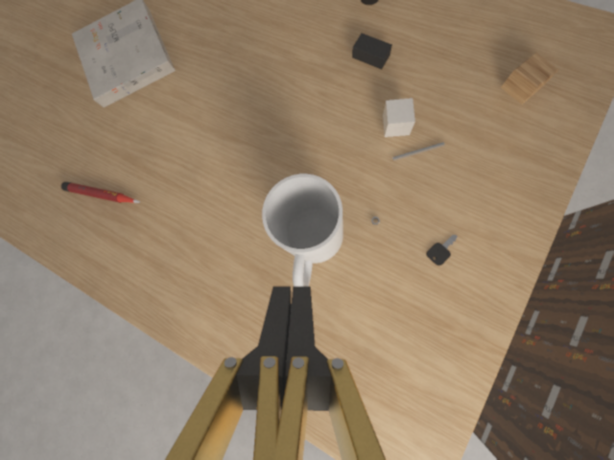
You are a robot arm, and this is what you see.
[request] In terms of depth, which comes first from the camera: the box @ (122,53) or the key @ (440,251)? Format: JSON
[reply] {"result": "key"}
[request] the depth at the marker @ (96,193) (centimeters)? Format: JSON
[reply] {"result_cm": 41.1}
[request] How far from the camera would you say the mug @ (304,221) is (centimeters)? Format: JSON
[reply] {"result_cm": 37.6}
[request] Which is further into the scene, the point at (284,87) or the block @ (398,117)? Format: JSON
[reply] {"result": "point at (284,87)"}
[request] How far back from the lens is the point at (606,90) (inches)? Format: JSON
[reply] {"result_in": 14.3}
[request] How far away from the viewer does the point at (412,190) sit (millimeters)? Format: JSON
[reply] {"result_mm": 371}
